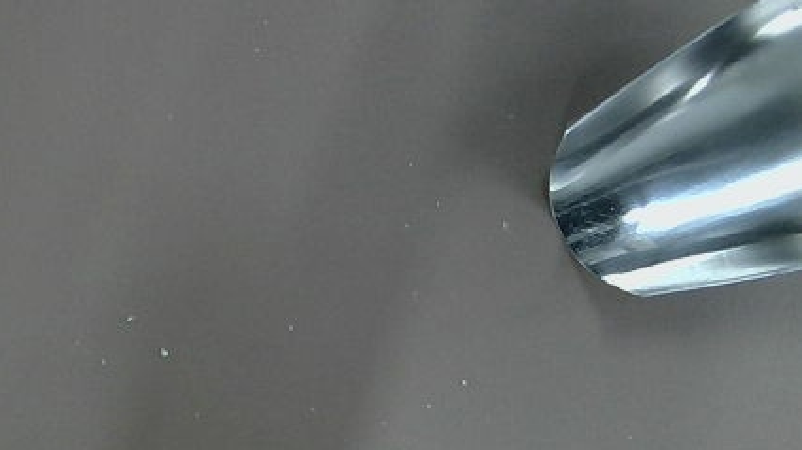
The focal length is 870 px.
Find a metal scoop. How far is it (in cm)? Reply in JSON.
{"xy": [784, 146], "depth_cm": 32.1}
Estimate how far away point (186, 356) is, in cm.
34.9
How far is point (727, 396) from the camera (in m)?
0.333
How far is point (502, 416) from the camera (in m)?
0.338
